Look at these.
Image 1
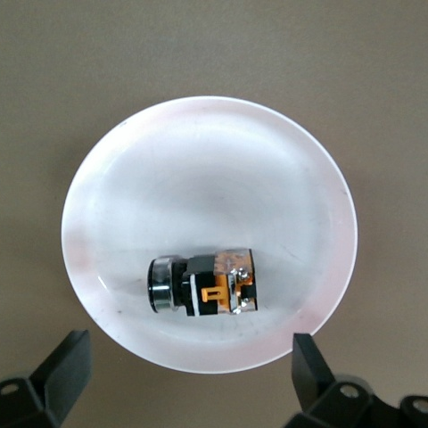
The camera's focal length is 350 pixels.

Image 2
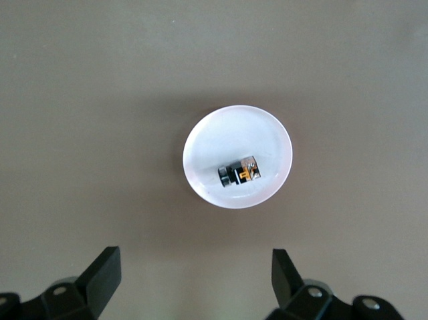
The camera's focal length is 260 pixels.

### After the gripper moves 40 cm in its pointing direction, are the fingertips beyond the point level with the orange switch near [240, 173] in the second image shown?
yep

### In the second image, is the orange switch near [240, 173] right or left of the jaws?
right

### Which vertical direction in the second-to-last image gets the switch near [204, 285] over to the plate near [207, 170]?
up

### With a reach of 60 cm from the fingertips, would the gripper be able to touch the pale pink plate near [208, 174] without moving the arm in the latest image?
yep

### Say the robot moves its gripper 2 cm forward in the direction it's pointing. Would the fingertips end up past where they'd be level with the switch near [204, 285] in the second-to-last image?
nope

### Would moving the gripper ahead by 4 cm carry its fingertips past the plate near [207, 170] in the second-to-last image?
nope

